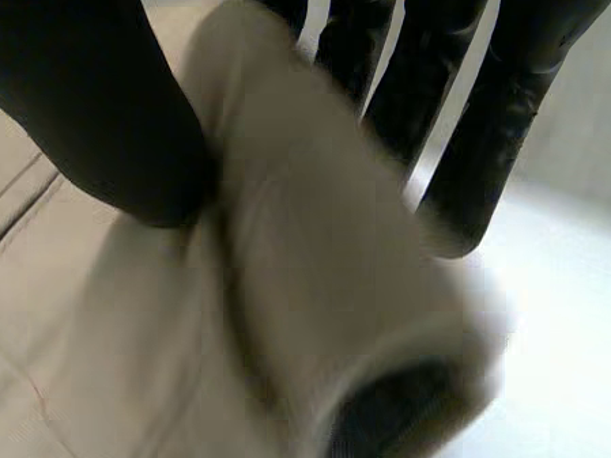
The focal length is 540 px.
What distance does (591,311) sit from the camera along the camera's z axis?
1.441ft

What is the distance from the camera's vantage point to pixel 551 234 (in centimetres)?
57.5

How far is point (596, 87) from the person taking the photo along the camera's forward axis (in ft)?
1.888

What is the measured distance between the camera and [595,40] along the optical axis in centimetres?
56.1

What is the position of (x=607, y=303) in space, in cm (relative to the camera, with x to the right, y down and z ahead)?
(25.5, 6.3, 45.9)

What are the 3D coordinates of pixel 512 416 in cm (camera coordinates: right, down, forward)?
(11.8, 10.7, 30.6)

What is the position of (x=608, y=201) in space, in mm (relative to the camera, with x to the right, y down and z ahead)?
(337, -30, 607)

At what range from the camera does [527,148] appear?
2.053 ft

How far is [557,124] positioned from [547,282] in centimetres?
22.1

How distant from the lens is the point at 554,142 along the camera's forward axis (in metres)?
0.611

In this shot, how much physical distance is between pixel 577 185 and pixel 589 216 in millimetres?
39

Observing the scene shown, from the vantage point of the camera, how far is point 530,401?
0.322 meters

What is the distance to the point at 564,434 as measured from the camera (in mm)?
304

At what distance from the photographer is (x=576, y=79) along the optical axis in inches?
22.88
